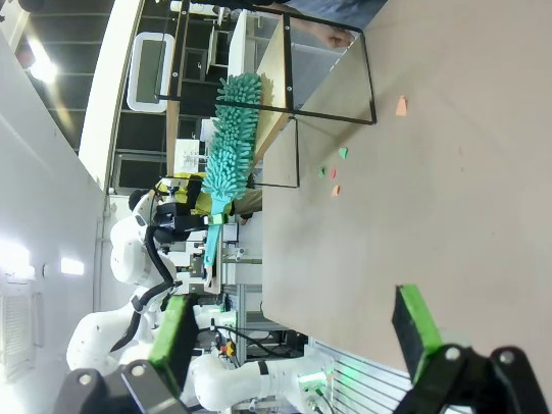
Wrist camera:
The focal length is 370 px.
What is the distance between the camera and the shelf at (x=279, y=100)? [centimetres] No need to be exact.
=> I'd say 58 cm.
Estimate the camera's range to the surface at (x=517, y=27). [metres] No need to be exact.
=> Looks like 0.29 m.
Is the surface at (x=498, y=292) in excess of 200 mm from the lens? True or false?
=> true
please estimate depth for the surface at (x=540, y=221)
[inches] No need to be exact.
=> About 11 in from the camera.
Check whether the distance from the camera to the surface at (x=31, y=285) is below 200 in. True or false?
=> true
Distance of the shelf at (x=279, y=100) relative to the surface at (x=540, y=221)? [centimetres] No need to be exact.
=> It's about 43 cm.
